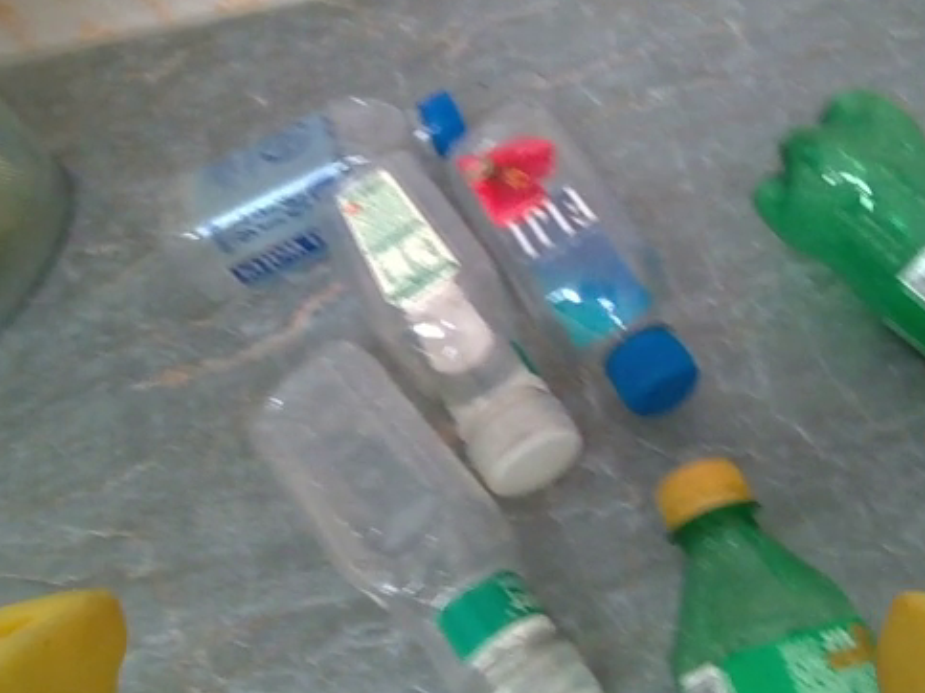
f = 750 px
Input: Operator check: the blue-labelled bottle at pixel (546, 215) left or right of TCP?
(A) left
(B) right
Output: B
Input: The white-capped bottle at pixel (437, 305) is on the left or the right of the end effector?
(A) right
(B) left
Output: B
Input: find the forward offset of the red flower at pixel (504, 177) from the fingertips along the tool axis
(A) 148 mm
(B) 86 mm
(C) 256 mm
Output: C
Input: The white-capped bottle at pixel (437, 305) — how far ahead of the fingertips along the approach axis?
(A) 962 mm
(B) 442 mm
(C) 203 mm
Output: C
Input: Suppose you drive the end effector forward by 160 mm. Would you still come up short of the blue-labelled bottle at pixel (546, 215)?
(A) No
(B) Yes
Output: B
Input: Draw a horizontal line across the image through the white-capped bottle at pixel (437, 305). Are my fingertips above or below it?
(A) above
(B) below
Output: B
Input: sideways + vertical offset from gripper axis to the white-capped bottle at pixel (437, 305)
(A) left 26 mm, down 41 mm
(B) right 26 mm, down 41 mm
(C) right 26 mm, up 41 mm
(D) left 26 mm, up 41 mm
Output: A
